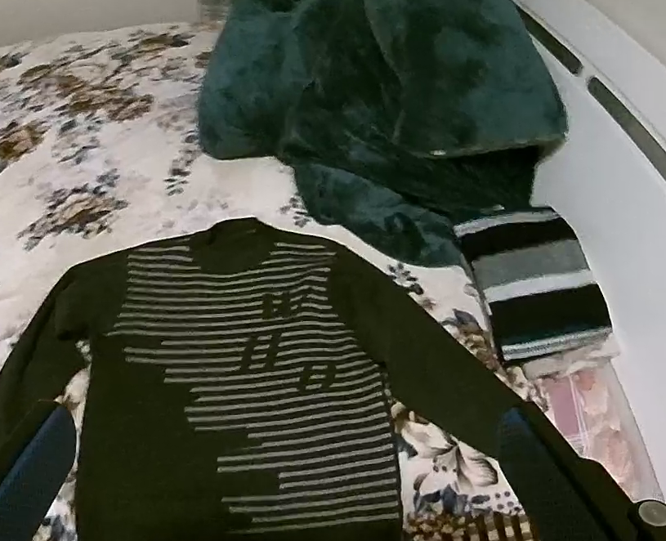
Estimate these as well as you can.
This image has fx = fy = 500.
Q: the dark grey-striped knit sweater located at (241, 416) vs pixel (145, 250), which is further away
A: pixel (145, 250)
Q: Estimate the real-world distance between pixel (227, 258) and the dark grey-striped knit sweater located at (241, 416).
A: 30.3cm
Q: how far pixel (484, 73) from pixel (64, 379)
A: 84.0cm
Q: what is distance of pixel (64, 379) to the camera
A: 72.6cm
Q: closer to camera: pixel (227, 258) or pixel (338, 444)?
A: pixel (338, 444)
